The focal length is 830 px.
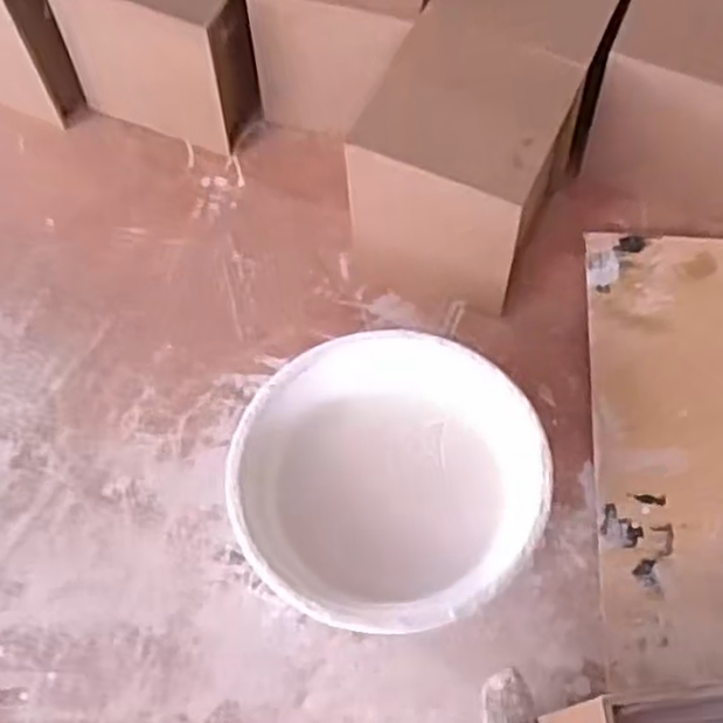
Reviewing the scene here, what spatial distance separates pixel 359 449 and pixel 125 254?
22.7 centimetres

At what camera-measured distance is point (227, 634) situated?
1.542ft

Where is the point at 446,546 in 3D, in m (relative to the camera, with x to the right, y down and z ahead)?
(0.050, 0.108, 0.470)

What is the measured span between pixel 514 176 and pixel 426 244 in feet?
0.252

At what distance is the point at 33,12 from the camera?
1.879ft

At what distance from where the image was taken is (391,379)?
1.597ft

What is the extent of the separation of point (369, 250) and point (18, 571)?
290 millimetres

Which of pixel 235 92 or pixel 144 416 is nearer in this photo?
pixel 144 416

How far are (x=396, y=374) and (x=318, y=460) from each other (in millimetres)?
68

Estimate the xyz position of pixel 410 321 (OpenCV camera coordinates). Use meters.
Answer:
(0.034, -0.025, 0.561)

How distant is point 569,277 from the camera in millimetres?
568

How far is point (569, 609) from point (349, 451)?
0.159 metres

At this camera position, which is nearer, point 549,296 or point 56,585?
point 56,585

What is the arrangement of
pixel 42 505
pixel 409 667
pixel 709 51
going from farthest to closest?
pixel 709 51, pixel 42 505, pixel 409 667

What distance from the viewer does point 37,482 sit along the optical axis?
0.519 metres

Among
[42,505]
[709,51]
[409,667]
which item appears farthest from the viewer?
[709,51]

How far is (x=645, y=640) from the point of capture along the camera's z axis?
17.70 inches

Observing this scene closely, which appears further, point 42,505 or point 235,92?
point 235,92

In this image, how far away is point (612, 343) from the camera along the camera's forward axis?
533mm

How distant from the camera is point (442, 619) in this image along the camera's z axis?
1.335ft

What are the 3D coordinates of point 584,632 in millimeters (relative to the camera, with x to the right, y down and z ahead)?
(129, 157, 457)

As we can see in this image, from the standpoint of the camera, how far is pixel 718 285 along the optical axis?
54.8 centimetres

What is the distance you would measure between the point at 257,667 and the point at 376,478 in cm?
12.6
